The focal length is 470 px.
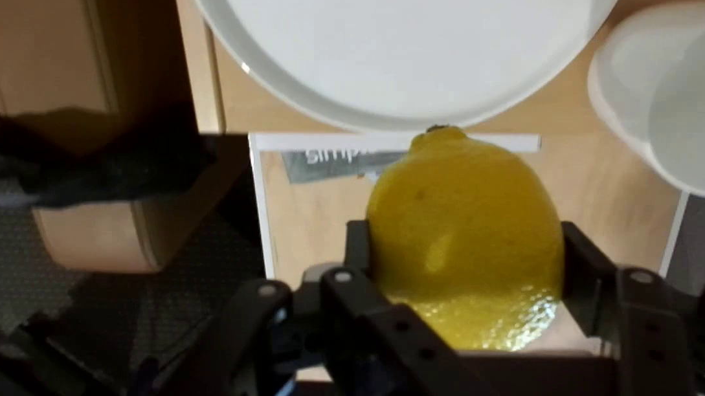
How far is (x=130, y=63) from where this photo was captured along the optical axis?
1.295 feet

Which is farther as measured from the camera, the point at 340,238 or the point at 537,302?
the point at 340,238

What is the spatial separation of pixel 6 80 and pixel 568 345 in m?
0.534

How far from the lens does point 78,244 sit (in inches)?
17.51

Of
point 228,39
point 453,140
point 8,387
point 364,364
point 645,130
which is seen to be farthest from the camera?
point 8,387

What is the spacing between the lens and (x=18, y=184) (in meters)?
0.374

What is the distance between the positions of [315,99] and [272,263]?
17.6 cm

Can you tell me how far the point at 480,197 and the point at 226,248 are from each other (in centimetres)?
116.5

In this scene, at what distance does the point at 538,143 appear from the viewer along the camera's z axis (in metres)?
0.350

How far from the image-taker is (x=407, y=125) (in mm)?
311

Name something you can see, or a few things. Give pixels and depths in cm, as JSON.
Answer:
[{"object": "lemon", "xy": [460, 215], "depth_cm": 13.9}]

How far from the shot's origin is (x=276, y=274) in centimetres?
43.1

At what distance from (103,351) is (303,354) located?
1.551 m

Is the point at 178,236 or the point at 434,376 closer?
the point at 434,376

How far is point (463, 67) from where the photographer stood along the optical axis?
0.971ft

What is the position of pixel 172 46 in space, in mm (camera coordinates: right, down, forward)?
(-163, -138, 440)

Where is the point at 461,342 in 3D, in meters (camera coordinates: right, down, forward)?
(0.032, 0.042, 0.137)

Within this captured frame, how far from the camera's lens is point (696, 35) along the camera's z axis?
20.1 cm
